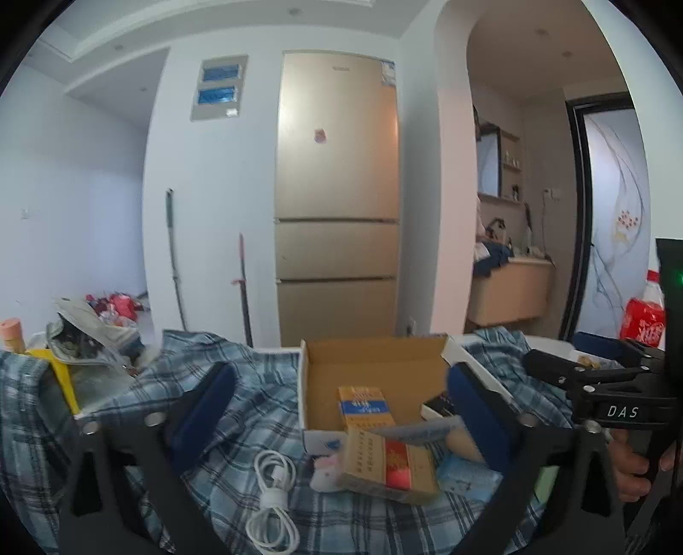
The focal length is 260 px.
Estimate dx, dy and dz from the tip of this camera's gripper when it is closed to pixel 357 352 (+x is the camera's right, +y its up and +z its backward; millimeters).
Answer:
(24, -64, -266)

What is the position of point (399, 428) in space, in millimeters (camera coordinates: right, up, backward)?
(55, -134, -221)

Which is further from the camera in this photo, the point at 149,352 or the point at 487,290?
the point at 487,290

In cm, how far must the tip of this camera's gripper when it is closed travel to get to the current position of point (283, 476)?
15.4

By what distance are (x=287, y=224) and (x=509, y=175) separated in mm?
1833

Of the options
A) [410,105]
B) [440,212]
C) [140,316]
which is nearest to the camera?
[440,212]

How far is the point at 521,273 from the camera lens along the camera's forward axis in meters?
1.36

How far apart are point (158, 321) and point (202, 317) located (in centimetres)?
35.3

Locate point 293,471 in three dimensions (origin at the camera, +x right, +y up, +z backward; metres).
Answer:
(-0.046, -0.172, -0.200)

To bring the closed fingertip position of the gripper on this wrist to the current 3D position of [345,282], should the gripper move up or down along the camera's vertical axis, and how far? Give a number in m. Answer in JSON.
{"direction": "up", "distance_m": 0.059}

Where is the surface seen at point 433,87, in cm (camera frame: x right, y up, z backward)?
(50.1, 108.7, -105.0)

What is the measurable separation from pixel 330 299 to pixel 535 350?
3.242 feet

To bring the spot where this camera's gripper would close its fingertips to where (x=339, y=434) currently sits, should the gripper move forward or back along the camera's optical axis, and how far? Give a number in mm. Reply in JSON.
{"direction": "forward", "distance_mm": 83}

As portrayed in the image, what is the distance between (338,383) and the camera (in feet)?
1.13

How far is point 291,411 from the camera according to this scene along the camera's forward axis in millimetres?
293

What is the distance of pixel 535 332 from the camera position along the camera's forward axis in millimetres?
1745

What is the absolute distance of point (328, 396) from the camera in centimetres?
31.8

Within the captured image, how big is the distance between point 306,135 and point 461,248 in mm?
930

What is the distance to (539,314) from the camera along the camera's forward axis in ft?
5.00

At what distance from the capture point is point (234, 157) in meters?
1.33

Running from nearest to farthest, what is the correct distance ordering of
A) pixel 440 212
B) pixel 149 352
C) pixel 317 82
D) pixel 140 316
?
pixel 149 352 → pixel 317 82 → pixel 440 212 → pixel 140 316

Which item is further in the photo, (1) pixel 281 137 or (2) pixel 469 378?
(1) pixel 281 137

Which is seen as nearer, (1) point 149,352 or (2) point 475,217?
(1) point 149,352

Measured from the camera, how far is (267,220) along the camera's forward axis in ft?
4.81

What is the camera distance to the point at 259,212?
144.4cm

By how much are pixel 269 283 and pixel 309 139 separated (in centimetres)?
90.1

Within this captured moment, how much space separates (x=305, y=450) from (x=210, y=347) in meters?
0.24
